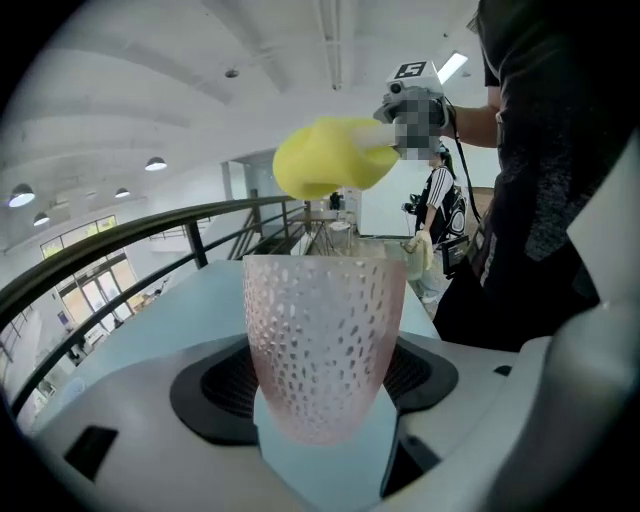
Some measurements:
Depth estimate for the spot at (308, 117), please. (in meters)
2.578 meters
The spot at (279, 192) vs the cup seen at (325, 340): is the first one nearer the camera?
No
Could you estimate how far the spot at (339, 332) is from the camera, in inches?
2.6 inches
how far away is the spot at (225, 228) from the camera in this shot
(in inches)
106.7 inches
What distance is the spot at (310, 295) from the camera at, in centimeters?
6.8 centimeters
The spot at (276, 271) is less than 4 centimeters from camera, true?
No
